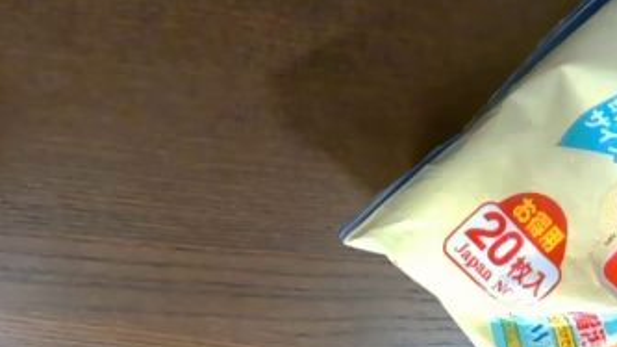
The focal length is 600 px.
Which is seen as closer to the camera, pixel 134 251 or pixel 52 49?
pixel 52 49

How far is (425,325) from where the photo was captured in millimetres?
238

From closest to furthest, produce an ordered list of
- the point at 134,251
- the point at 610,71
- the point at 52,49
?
the point at 610,71
the point at 52,49
the point at 134,251

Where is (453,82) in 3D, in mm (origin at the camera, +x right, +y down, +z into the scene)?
(47, -30, 212)

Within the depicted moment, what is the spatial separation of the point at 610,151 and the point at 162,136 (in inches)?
5.41

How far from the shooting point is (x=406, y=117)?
214 millimetres

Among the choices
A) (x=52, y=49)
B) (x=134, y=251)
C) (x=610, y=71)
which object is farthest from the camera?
(x=134, y=251)

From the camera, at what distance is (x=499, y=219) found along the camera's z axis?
7.20 inches

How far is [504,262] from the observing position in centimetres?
18.6

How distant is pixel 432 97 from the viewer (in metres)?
0.213

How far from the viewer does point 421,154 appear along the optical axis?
218 mm

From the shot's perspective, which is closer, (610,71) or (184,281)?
(610,71)

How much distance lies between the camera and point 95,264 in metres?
0.220

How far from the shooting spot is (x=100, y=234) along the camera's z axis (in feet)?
0.712

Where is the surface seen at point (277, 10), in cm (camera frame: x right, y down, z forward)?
(-1.1, -5.2, 20.1)

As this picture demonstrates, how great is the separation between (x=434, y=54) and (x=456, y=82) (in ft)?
0.040

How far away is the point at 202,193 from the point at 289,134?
0.124 feet

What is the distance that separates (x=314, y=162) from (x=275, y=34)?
4.6 cm

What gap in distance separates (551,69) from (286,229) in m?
0.100

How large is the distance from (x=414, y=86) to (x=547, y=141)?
51 mm

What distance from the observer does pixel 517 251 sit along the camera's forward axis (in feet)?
0.607

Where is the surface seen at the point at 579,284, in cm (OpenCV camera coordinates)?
(8.0, 3.4, 18.7)

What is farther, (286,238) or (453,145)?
(286,238)
